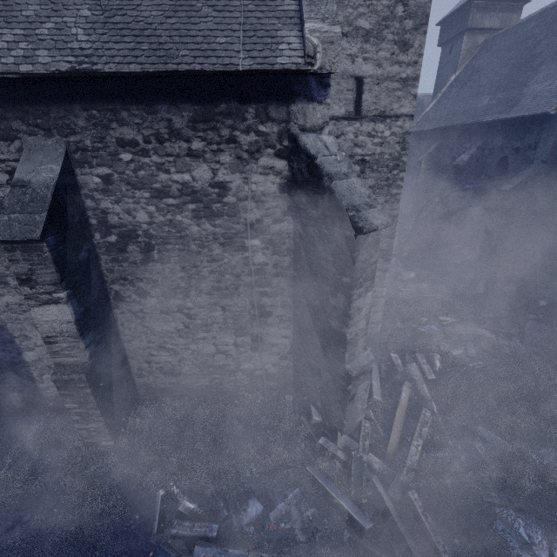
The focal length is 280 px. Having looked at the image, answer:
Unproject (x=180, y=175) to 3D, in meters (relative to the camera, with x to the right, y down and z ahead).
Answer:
(-1.68, -1.77, 4.78)

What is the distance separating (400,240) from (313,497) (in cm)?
1688

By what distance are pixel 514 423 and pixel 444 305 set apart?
5332 mm

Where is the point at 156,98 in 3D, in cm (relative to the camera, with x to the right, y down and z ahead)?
(-190, -279, 432)

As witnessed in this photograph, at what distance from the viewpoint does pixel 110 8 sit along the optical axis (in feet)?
13.3

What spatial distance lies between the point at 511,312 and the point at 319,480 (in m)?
9.45

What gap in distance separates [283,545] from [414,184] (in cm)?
2313

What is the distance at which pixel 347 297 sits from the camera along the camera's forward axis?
446 cm

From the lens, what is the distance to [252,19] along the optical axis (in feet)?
13.2

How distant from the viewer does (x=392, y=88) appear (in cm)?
641

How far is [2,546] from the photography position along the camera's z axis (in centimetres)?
460

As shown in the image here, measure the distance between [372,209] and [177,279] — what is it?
3.84 meters

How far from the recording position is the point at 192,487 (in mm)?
5059

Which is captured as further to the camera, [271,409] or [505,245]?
[505,245]

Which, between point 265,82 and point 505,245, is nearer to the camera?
point 265,82

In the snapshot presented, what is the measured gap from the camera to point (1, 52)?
3.78m

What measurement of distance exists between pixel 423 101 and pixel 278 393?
3922 centimetres

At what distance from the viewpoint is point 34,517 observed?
4953 mm

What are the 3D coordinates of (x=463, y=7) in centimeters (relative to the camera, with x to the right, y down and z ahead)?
(1374, -2014, 2069)

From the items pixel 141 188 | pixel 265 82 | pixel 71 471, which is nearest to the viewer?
pixel 265 82

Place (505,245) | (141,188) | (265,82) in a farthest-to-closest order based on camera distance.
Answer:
1. (505,245)
2. (141,188)
3. (265,82)

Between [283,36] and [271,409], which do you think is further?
[271,409]

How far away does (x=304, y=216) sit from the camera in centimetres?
477
